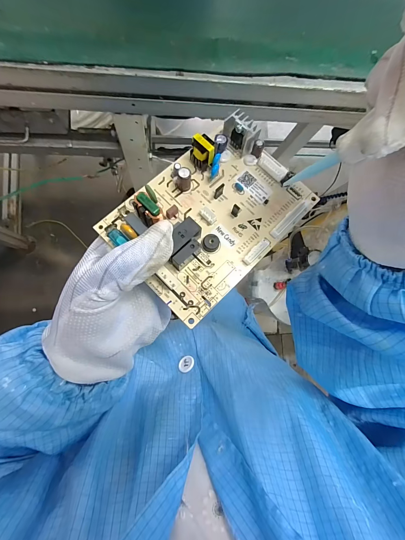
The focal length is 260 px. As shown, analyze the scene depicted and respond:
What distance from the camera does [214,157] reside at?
187mm

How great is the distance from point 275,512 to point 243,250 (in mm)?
164

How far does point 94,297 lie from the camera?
5.94 inches

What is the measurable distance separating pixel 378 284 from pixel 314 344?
10.7cm

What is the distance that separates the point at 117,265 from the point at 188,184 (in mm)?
85

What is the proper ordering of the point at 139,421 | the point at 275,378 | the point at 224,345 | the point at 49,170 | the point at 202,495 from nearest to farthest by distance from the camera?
the point at 202,495
the point at 139,421
the point at 275,378
the point at 224,345
the point at 49,170

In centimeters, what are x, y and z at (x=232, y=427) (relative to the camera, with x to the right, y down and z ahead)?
(2.5, 13.2, 21.5)

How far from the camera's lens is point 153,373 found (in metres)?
0.289

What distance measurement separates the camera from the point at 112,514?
0.556ft

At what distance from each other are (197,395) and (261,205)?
184 mm

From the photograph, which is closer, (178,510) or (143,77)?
(178,510)

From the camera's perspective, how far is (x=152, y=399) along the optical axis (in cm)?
24.6

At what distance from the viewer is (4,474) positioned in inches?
8.36

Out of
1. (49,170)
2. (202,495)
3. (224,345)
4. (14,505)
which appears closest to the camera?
(14,505)

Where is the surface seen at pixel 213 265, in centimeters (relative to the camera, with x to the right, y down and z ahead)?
(0.8, -0.3, 18.2)

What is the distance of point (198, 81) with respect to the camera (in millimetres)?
286

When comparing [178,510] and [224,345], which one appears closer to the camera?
[178,510]

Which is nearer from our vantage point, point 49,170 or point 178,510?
point 178,510

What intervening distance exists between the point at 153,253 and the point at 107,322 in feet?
0.181

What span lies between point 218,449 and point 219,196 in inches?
7.97

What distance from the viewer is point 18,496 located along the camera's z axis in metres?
0.168

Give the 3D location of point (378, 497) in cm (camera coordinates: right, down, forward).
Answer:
(11.9, 15.3, 17.3)

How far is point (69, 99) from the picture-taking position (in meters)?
0.313
